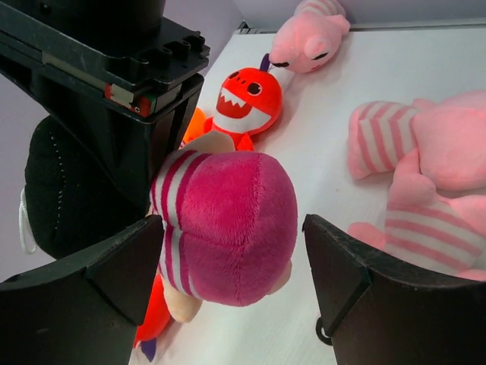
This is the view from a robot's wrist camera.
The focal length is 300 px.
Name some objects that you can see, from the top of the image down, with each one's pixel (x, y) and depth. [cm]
- light pink plush toy: [312, 36]; 46.5 cm
- red shark plush toy: [250, 101]; 46.6 cm

